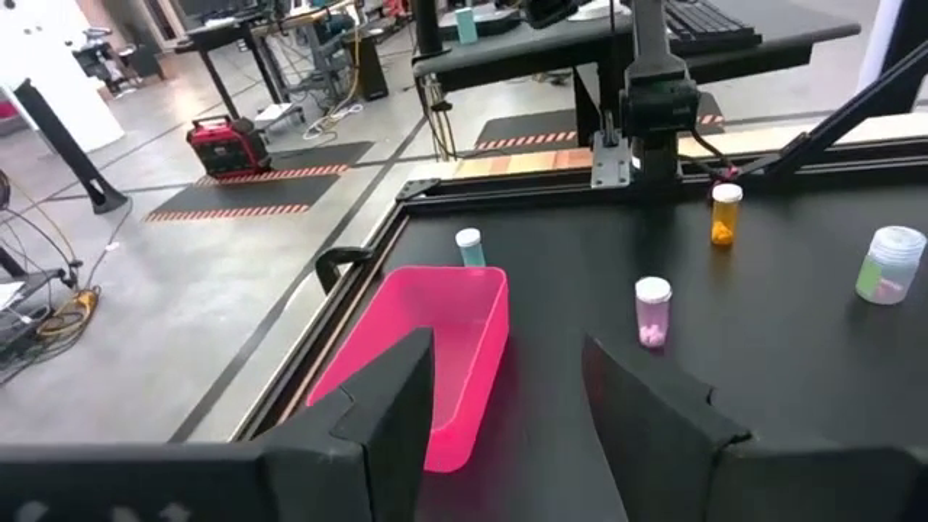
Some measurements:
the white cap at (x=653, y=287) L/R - right
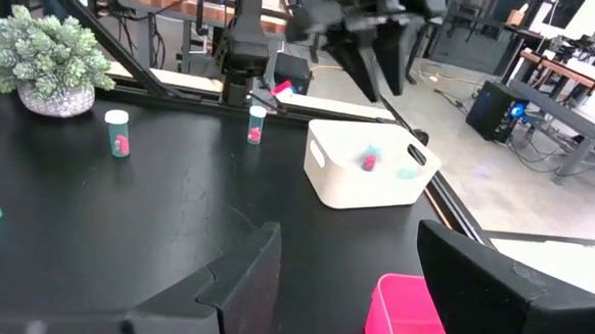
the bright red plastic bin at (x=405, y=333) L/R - right
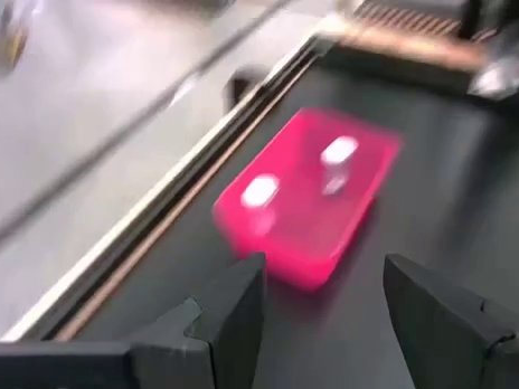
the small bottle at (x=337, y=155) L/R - right
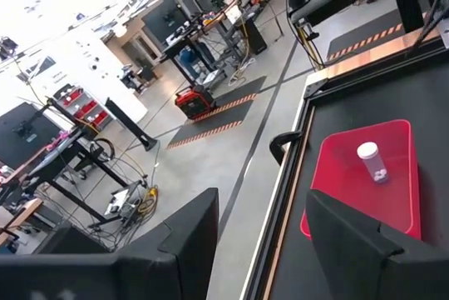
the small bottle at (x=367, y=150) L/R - right
